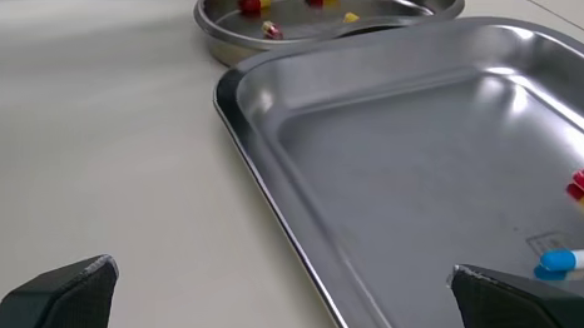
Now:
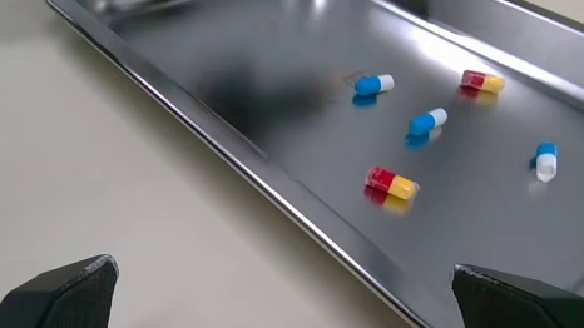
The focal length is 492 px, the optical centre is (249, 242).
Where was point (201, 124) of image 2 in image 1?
[341, 314]
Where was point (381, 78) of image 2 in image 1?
[579, 253]
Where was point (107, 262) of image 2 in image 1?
on the gripper
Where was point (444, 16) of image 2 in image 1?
out of view
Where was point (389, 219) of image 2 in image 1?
out of view
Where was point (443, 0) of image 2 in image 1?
out of view
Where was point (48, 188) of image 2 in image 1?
out of view
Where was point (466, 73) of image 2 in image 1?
out of view
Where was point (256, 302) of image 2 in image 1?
out of view
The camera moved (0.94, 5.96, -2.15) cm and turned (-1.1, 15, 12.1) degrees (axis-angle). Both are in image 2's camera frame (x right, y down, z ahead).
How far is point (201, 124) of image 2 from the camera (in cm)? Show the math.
Same point in image 1: (341, 314)
Lens distortion: small
Without the rotation = (341, 314) rotated by (1.1, -15, -12.1) degrees = (224, 296)
Parallax in y = 296 - 124 = 172 px
Pixels from centre = 296 - 242 = 54 px
Depth = (focal length × move down - pixels from centre × move ahead) / parallax = (492 × 5.96 - 54 × (-2.15)) / 172 = (2932.32 - (-116.1)) / 172 = 3048.42 / 172 = 17.7 cm
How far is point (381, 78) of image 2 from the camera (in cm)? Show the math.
Same point in image 1: (579, 253)
Lens distortion: small
Without the rotation = (579, 253) rotated by (1.1, -15, -12.1) degrees = (413, 194)
Parallax in y = 194 - 78 = 116 px
Pixels from centre = 194 - 242 = -48 px
Depth = (focal length × move down - pixels from centre × move ahead) / parallax = (492 × 5.96 - (-48) × (-2.15)) / 116 = (2932.32 - 103.2) / 116 = 2829.12 / 116 = 24.4 cm
